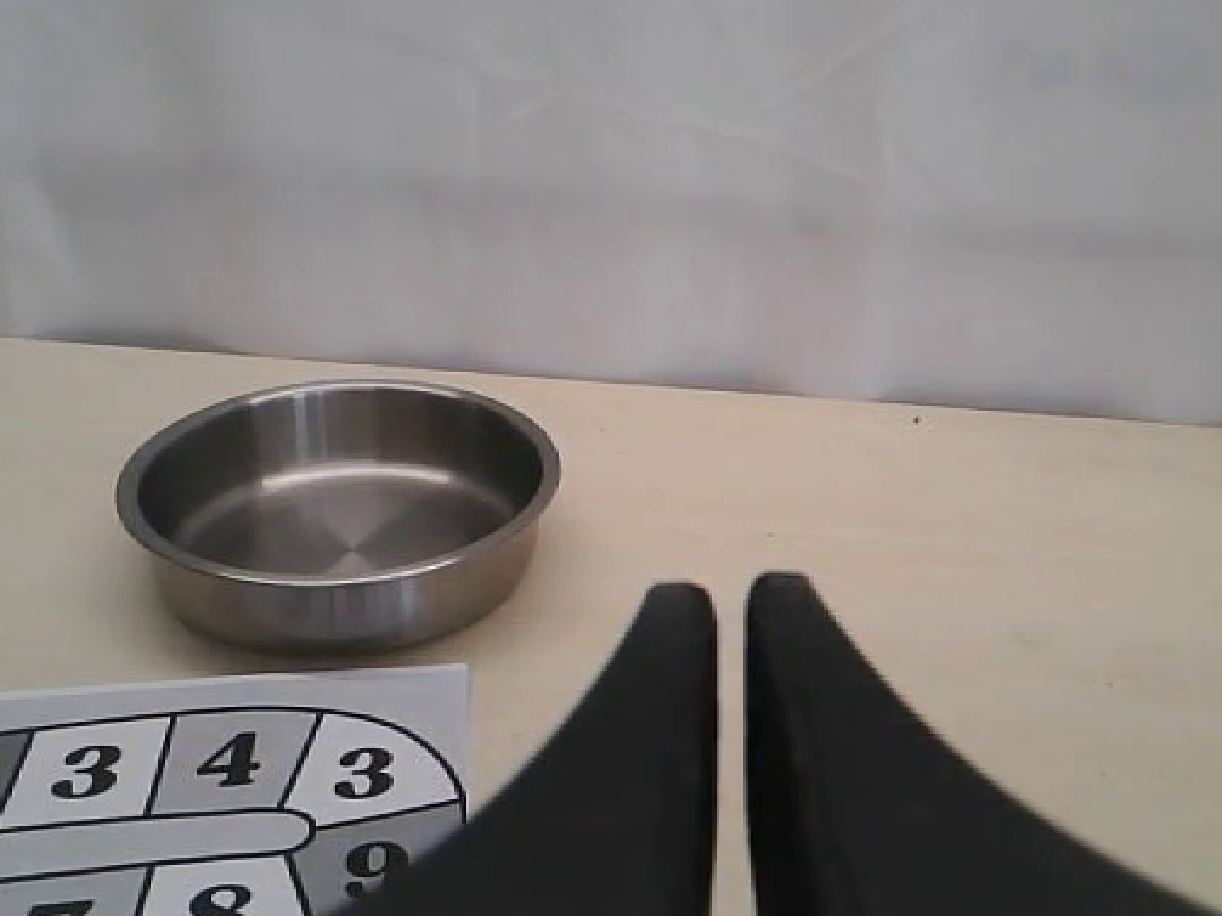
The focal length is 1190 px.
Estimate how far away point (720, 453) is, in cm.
65.1
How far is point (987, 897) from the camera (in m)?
0.06
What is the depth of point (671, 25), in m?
0.64
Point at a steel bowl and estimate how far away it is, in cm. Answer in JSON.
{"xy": [309, 518], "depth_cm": 55.3}
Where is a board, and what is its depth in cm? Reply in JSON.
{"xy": [115, 841], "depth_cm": 37.7}
